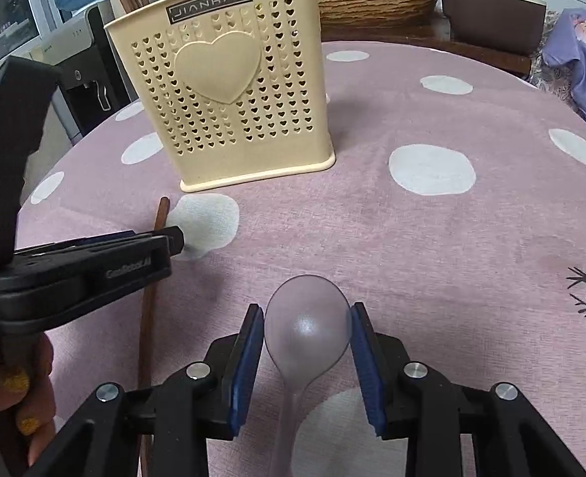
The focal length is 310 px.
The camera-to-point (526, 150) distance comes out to 21.7 cm.
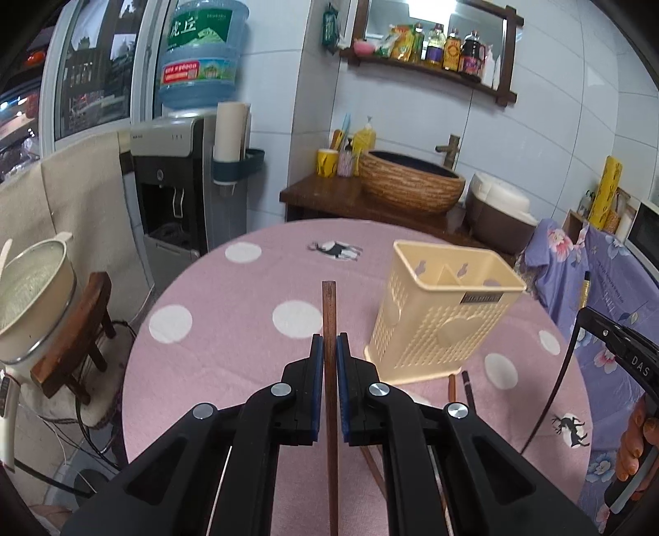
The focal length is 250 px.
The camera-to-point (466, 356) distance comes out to 27.2 cm.
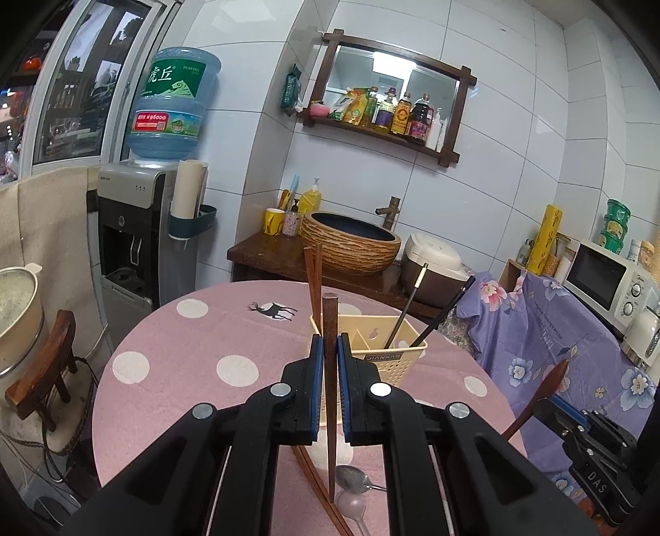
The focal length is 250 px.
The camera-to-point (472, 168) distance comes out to 101.7 cm.
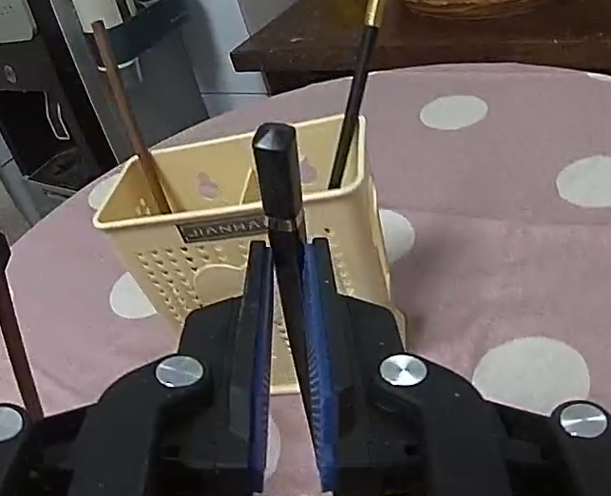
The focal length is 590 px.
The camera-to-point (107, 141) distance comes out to 93.3 cm.
